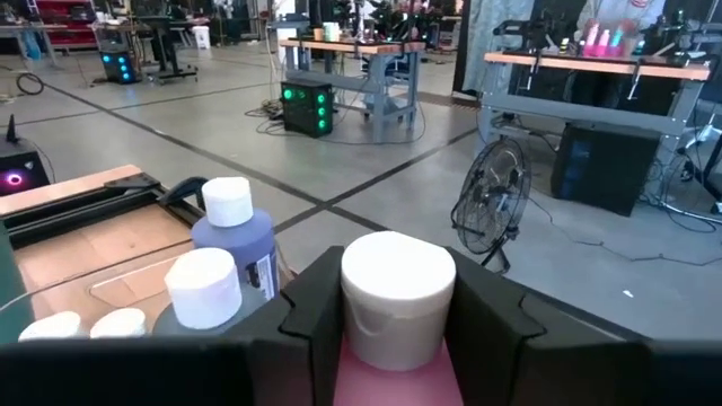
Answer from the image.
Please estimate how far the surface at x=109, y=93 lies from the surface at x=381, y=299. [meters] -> 5.99 m
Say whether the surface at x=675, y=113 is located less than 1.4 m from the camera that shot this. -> No
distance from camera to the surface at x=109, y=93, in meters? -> 4.85 m
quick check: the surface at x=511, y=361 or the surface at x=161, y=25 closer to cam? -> The surface at x=511, y=361
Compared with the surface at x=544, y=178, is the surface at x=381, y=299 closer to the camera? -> Yes
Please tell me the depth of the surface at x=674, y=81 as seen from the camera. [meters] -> 2.11 m
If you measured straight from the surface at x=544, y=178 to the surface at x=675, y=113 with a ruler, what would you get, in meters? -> 0.81 m
